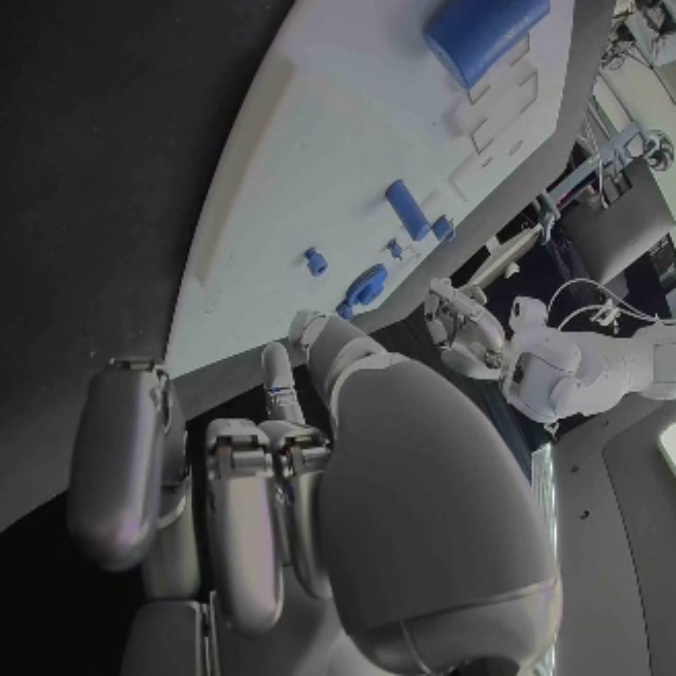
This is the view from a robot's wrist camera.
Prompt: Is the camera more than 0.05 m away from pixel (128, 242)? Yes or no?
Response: Yes

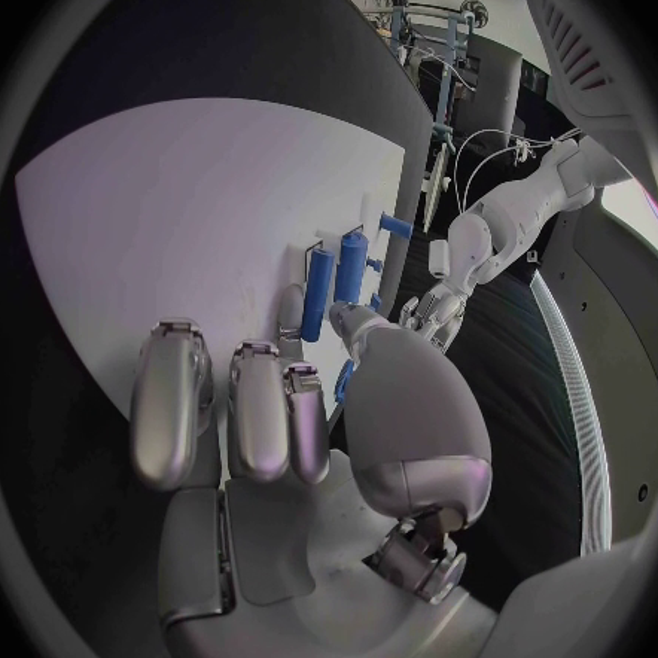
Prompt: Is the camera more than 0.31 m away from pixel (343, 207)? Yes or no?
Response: No

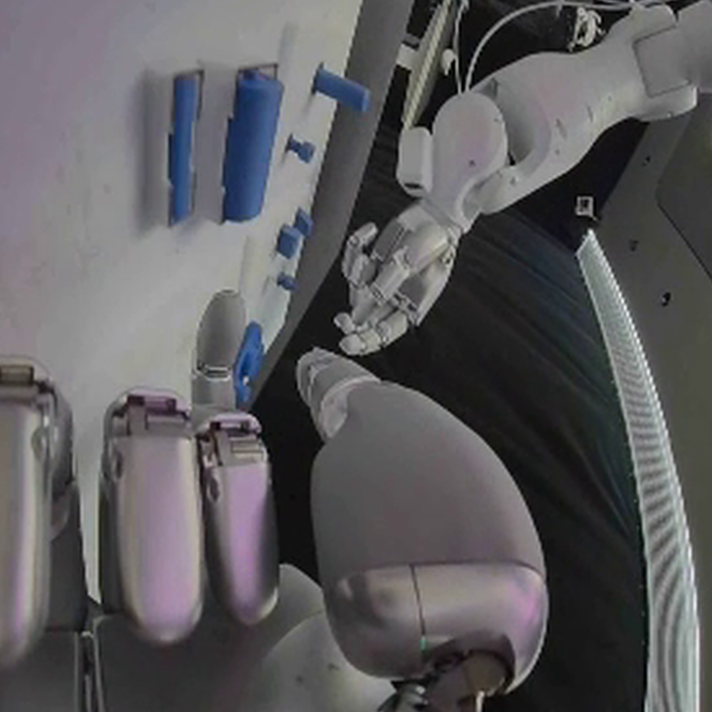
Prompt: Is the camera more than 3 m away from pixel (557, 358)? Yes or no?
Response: No

